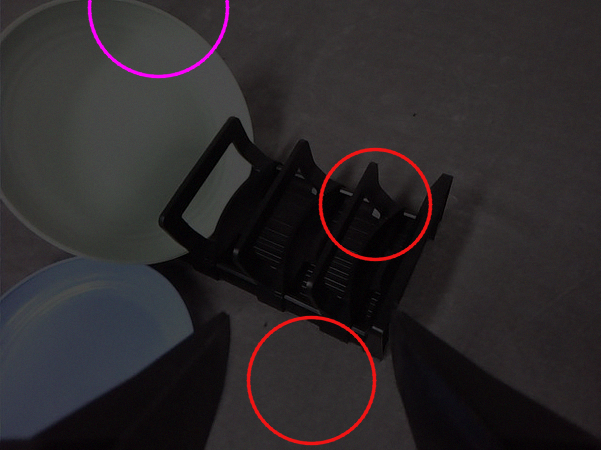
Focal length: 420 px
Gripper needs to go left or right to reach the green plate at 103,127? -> left
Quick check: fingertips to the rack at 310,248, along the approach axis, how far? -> 20.7 centimetres
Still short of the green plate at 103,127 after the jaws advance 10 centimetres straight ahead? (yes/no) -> yes
